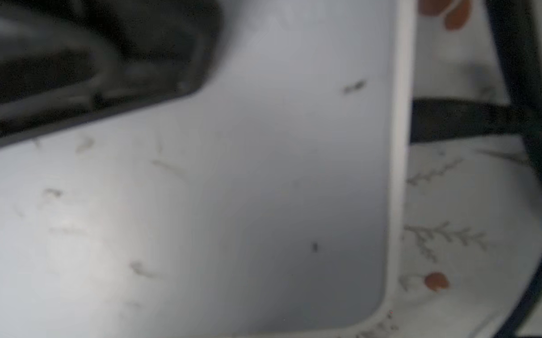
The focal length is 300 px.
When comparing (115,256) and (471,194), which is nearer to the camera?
(115,256)

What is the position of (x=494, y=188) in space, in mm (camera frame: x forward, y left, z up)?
(84, -55, -5)

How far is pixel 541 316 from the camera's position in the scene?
9.6cm

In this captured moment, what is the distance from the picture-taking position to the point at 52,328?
5.9cm

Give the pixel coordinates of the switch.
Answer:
(188, 209)

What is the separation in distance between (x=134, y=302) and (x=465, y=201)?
0.274 ft

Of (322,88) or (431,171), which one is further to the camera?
(431,171)

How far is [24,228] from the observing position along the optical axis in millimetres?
54

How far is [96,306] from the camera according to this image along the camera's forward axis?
2.28 inches

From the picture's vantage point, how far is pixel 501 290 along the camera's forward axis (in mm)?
92

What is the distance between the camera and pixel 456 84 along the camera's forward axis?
0.076 metres

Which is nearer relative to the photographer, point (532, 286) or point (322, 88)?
point (322, 88)

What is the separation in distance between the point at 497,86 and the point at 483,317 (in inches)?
2.43

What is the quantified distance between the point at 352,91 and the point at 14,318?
8.3 cm

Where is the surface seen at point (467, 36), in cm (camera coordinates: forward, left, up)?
(7.4, -4.2, 2.6)

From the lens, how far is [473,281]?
0.091 metres

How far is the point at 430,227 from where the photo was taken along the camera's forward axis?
3.35 inches
